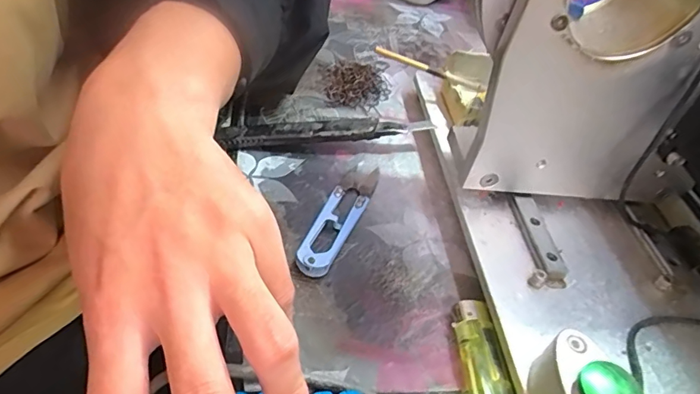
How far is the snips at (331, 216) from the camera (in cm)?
28.2
